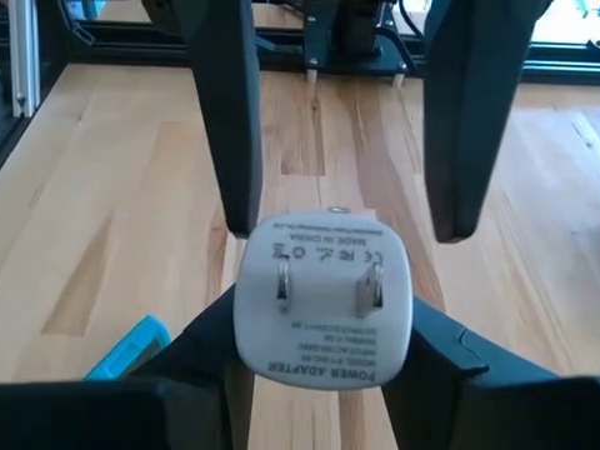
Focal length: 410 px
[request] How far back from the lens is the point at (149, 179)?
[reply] About 38.4 cm.
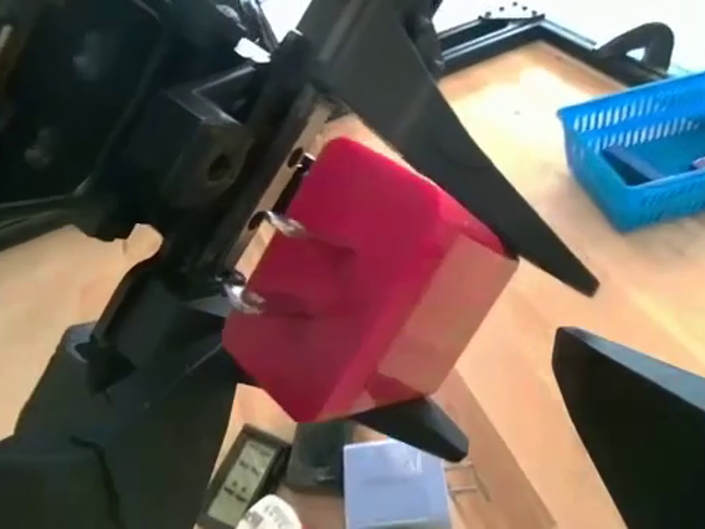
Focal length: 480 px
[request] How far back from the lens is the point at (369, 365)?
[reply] About 8.3 cm.
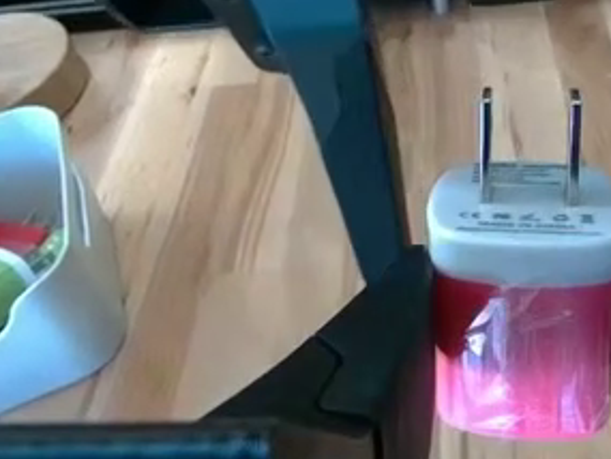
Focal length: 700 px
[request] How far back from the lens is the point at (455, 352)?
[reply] About 9.9 cm.
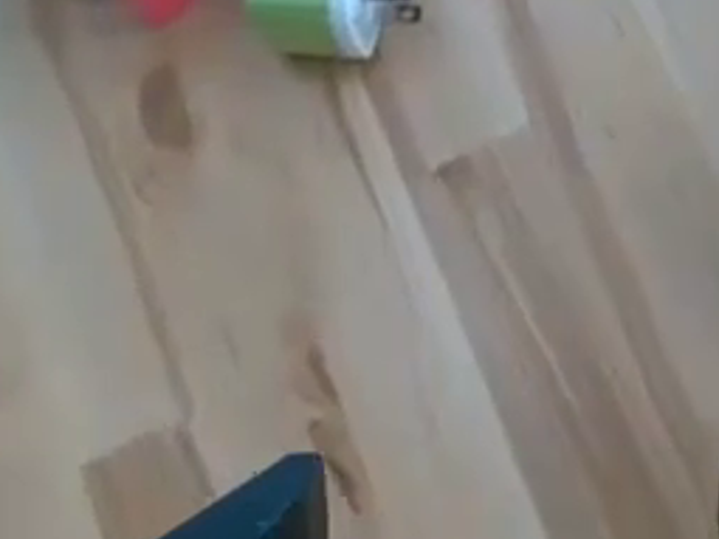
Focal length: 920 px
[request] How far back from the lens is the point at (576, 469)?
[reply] About 26.0 cm.
